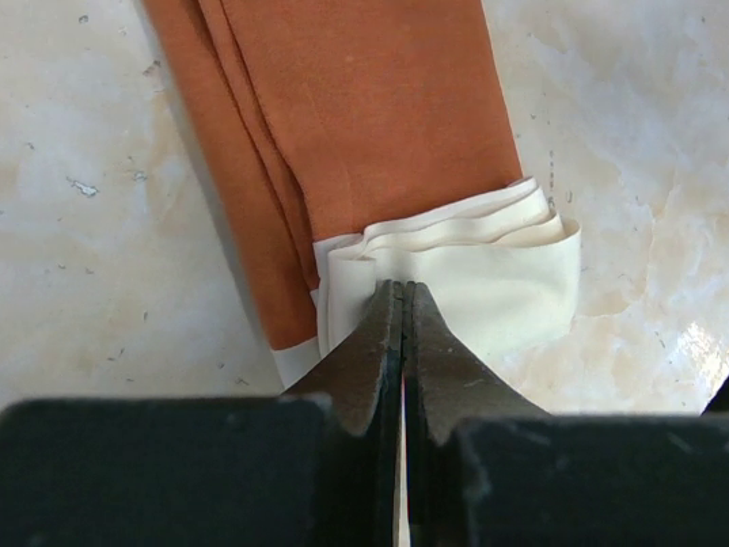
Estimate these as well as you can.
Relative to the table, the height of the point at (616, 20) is 0.0 centimeters.
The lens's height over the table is 15.1 centimeters.
